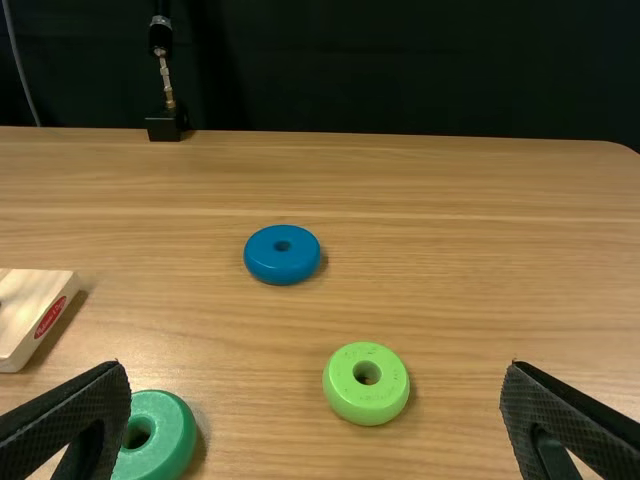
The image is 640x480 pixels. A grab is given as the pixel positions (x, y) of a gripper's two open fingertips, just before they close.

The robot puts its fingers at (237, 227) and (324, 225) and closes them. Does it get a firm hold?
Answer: No

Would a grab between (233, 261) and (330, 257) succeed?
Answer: Yes

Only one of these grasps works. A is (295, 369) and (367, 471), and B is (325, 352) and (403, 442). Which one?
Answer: B

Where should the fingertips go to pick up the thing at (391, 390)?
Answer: [[307, 377], [424, 404]]

